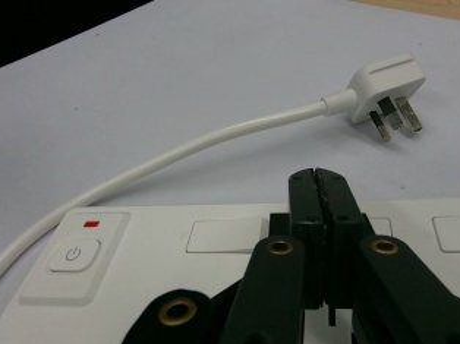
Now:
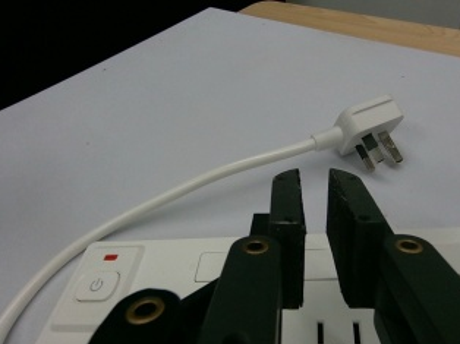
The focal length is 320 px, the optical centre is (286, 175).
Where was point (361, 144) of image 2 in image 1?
[376, 109]
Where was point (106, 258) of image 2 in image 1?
[86, 225]
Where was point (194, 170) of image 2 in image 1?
[190, 137]
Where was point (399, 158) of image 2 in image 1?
[417, 127]
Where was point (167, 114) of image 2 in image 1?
[163, 80]
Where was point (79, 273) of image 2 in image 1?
[55, 240]
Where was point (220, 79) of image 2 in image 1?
[221, 45]
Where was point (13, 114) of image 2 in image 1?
out of view
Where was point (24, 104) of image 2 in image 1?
[9, 68]
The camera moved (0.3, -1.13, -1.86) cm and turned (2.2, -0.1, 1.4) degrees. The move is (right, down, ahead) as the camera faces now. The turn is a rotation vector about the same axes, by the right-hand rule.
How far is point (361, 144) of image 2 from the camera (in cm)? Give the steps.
Same point in image 1: (376, 109)
Lens distortion: small
Without the rotation = (376, 109) rotated by (-2.2, 0.1, -1.4) degrees = (374, 120)
Disparity in y = 120 − 144 = -24 px
Pixels from centre = 120 − 175 = -55 px
Depth = (focal length × move down − pixels from centre × move ahead) / disparity = (320 × (-1.13) − (-55) × (-1.86)) / (-24) = (-361.6 − 102.3) / (-24) = -463.9 / (-24) = 19.3 cm
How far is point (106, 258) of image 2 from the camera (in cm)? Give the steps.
Same point in image 1: (86, 225)
Lens distortion: small
Without the rotation = (86, 225) rotated by (-2.2, 0.1, -1.4) degrees = (87, 243)
Disparity in x = 87 − 106 = -19 px
Pixels from centre = 87 − 286 = -199 px
Depth = (focal length × move right − pixels from centre × move ahead) / disparity = (320 × 0.3 − (-199) × (-1.86)) / (-19) = (96 − 370.14) / (-19) = -274.14 / (-19) = 14.4 cm
